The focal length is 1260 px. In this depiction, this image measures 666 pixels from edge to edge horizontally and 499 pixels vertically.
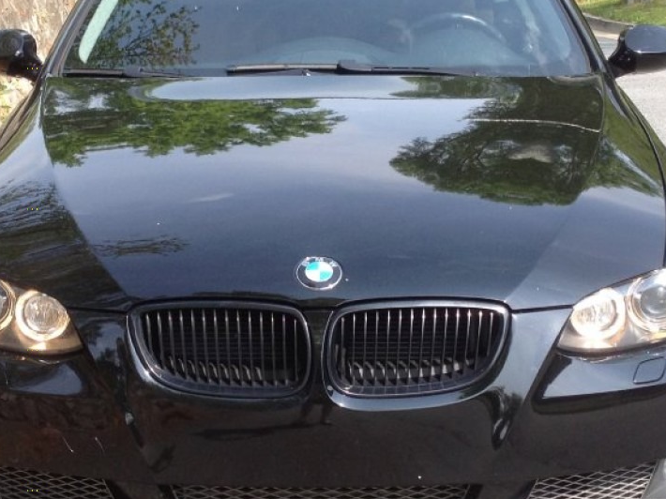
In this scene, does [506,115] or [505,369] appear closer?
[505,369]

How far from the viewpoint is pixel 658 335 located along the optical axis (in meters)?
2.58

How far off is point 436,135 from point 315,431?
104cm

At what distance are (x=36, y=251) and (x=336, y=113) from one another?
1.04 meters

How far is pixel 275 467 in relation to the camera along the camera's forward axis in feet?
8.03

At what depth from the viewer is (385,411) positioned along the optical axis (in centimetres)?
243

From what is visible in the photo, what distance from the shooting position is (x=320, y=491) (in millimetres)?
2513

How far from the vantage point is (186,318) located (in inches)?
98.6

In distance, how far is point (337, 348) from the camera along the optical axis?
2.47m

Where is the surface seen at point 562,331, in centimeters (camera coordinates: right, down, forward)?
(45, 16, 250)

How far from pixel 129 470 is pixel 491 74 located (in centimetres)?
187

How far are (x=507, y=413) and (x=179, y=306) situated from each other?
0.68 meters

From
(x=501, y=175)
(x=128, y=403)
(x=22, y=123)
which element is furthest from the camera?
(x=22, y=123)

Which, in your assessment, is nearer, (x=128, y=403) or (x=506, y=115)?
(x=128, y=403)

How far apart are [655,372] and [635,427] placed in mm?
116

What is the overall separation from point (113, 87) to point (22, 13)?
23.6ft

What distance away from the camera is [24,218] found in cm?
278

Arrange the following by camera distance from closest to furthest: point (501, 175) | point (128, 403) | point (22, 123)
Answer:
1. point (128, 403)
2. point (501, 175)
3. point (22, 123)

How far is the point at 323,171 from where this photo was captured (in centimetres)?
294

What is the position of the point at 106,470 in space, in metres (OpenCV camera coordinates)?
(-0.45, 0.44, 2.49)

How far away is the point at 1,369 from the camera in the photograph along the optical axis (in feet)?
8.28

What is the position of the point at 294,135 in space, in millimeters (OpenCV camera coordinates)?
(-99, -290, 3202)

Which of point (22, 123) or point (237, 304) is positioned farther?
point (22, 123)
